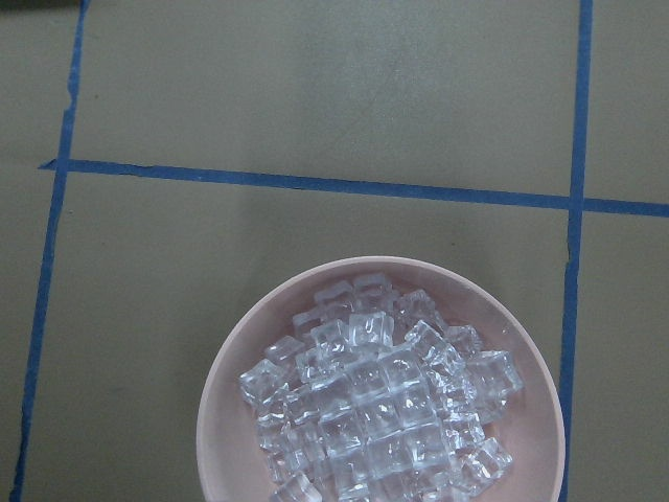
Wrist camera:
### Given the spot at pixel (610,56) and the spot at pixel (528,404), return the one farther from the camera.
spot at pixel (610,56)

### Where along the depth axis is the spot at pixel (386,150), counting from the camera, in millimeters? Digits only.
376

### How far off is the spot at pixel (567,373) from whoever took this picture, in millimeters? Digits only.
357

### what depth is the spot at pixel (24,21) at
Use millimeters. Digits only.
400

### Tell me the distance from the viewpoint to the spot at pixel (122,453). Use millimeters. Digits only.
368

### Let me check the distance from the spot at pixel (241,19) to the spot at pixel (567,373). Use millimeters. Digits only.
373

